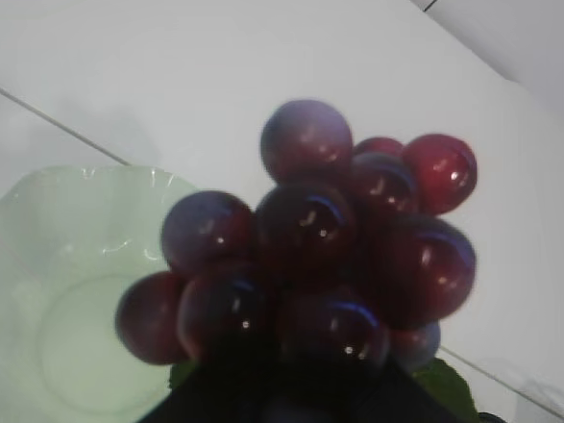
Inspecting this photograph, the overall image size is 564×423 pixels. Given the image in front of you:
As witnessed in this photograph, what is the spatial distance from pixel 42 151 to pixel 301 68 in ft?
1.058

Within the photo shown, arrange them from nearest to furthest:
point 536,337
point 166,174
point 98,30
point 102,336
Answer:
point 102,336
point 166,174
point 98,30
point 536,337

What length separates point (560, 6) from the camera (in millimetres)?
727

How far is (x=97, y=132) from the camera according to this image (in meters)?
0.401

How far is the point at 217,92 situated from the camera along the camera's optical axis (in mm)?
489

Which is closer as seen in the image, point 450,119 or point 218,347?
point 218,347

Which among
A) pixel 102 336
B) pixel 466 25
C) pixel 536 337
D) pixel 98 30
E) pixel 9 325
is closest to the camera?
pixel 9 325

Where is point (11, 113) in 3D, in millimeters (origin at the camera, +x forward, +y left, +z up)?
(371, 210, 76)

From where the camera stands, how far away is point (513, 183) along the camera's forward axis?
729 millimetres

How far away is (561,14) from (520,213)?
32.6 cm

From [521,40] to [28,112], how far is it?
0.758 meters

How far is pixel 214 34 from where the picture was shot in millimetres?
527

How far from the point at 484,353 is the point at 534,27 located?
54.7 centimetres

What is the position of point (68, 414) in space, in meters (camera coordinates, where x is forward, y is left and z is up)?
(0.303, 0.133, -0.127)

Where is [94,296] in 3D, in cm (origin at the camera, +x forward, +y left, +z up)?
(34.3, 13.4, -6.1)

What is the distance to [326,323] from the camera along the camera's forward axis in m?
0.080

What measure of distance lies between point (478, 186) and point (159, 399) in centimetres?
52.4

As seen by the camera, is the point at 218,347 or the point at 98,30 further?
the point at 98,30

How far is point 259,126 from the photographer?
0.500 m

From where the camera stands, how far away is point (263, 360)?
88 millimetres

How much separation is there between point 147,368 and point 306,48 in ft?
1.419

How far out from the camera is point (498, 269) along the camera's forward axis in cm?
61.0

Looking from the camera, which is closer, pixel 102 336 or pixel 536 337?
pixel 102 336
